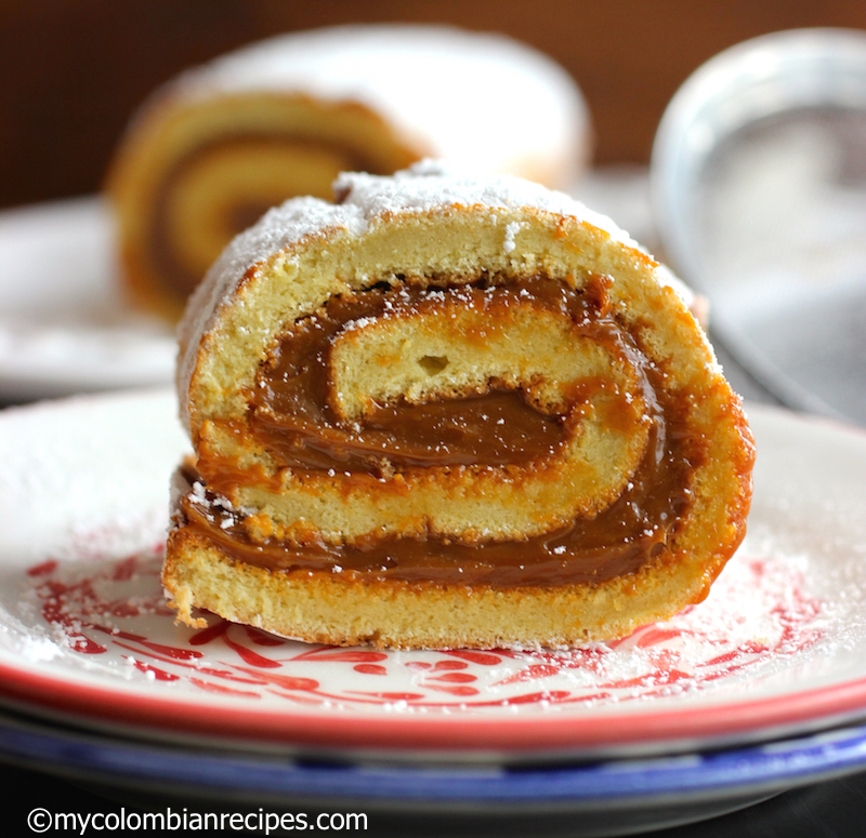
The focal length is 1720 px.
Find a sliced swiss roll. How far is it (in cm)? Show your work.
Pixel: (449, 424)
Edge pixels: (181, 407), (752, 446)
Size in the image = √((752 - 181)² + (446 - 407)²) = 572 px
Physical size ≈ 9.0 cm
Distance from the camera = focal length × physical size / size in the image = 1720 × 9.0 / 572 = 27.1 cm
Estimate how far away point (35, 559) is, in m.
0.295
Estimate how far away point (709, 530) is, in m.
0.272
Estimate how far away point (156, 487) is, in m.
0.334
